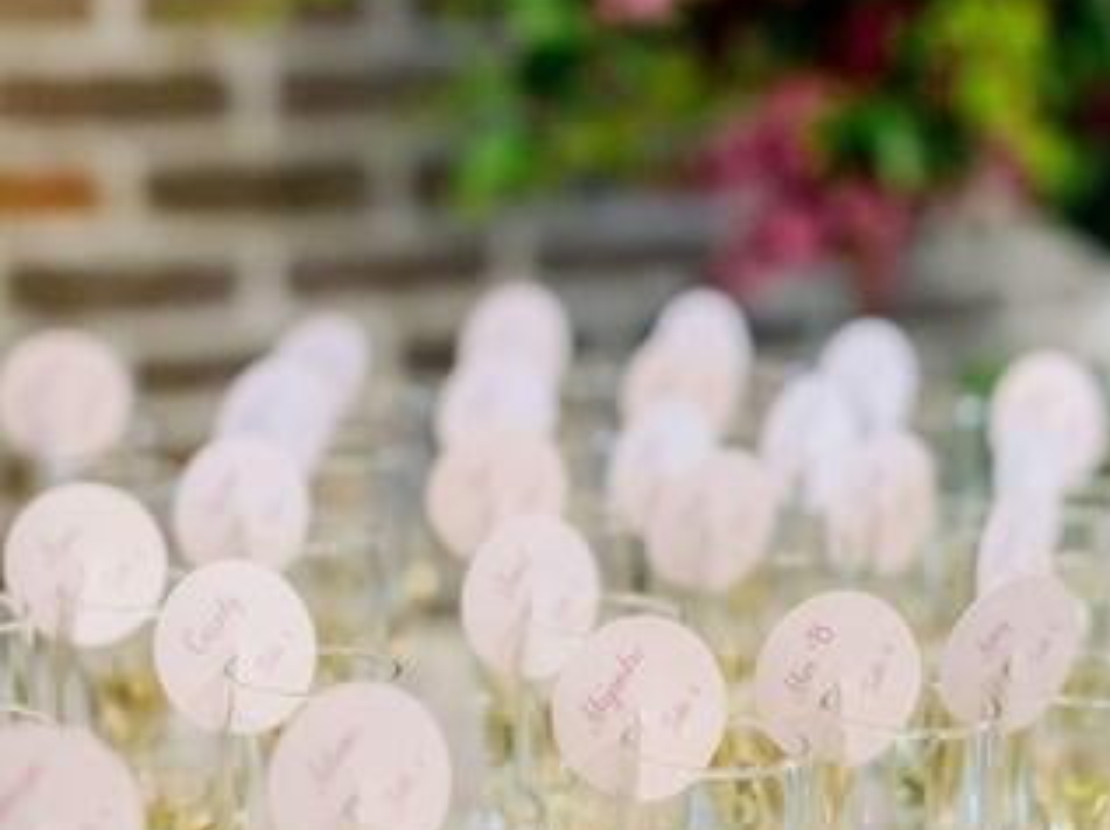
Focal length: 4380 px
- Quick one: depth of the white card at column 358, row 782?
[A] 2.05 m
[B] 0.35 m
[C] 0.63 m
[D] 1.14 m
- D
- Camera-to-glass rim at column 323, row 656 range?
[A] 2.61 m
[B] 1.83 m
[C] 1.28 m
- C
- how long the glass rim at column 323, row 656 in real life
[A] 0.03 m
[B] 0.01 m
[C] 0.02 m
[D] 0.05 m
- D
